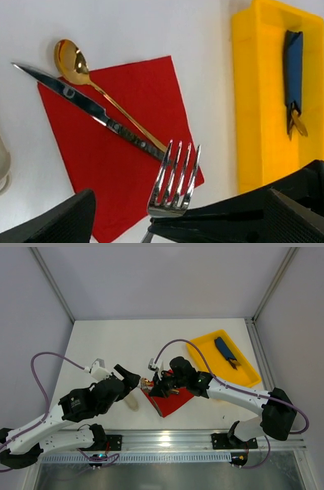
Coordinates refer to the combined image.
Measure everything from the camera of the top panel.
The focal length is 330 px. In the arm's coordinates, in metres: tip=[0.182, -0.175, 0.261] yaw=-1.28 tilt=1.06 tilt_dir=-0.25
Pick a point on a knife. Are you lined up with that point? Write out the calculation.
Knife: at (90, 107)
Spot straight below the gripper: (12, 173)
Error right in the image ≈ 0.084 m
Error up in the image ≈ 0.074 m
Image right, in the arm's axes = (cos(yaw), sin(yaw)) = (cos(-1.28), sin(-1.28)) = (0.287, -0.958)
Image up, in the arm's axes = (-sin(yaw), cos(yaw)) = (0.958, 0.287)
Move = error right × image right + error up × image up = 0.084 × (0.287, -0.958) + 0.074 × (0.958, 0.287) = (0.095, -0.059) m
New position = tip + move = (0.182, -0.175) + (0.095, -0.059) = (0.277, -0.234) m
Distance to move = √(0.095² + (-0.059)²) = 0.112 m
Lined up (within 0.02 m)? 0.112 ≥ 0.02, so no
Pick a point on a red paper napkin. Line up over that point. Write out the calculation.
Red paper napkin: at (117, 148)
Spot straight below the gripper: (12, 173)
Error right in the image ≈ 0.123 m
Error up in the image ≈ 0.027 m
Image right, in the arm's axes = (cos(yaw), sin(yaw)) = (cos(-1.28), sin(-1.28)) = (0.287, -0.958)
Image up, in the arm's axes = (-sin(yaw), cos(yaw)) = (0.958, 0.287)
Move = error right × image right + error up × image up = 0.123 × (0.287, -0.958) + 0.027 × (0.958, 0.287) = (0.061, -0.110) m
New position = tip + move = (0.182, -0.175) + (0.061, -0.110) = (0.243, -0.285) m
Distance to move = √(0.061² + (-0.110)²) = 0.126 m
Lined up before the move (within 0.02 m)? 0.126 ≥ 0.02, so no
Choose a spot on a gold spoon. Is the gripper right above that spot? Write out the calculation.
Gold spoon: at (74, 61)
Spot straight below the gripper: (12, 173)
Error right in the image ≈ 0.055 m
Error up in the image ≈ 0.119 m
Image right, in the arm's axes = (cos(yaw), sin(yaw)) = (cos(-1.28), sin(-1.28)) = (0.287, -0.958)
Image up, in the arm's axes = (-sin(yaw), cos(yaw)) = (0.958, 0.287)
Move = error right × image right + error up × image up = 0.055 × (0.287, -0.958) + 0.119 × (0.958, 0.287) = (0.130, -0.019) m
New position = tip + move = (0.182, -0.175) + (0.130, -0.019) = (0.312, -0.194) m
Distance to move = √(0.130² + (-0.019)²) = 0.131 m
Lined up (within 0.02 m)? 0.131 ≥ 0.02, so no
